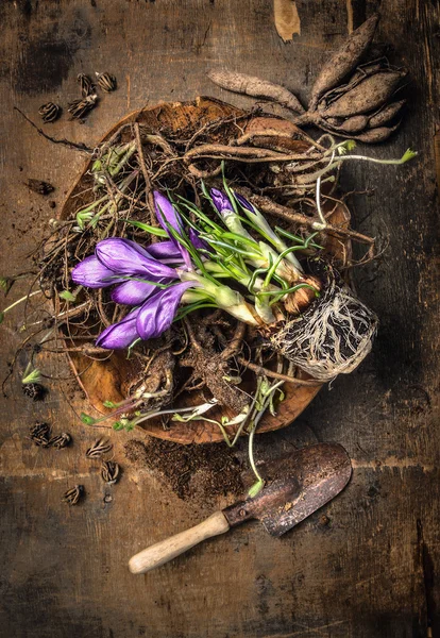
Input: Any idea how wide the gardening tool is? Answer in a sentence.
Output: The gardening tool has a width of 5.8 cm.
Input: Would a 12 cm slot accommodate the tangled brown root near (328, 333) widthwise?
Output: Yes
Input: how far between the gardening tool near (269, 505) and the tangled brown root near (328, 333)
Answer in a sentence.
Output: The straight-line distance between the gardening tool near (269, 505) and the tangled brown root near (328, 333) is 17.8 cm.
Input: how long is the gardening tool actually, not in the image
Answer in a sentence.
Output: Based on the photo, the length of the gardening tool is estimated at 20.3 cm.
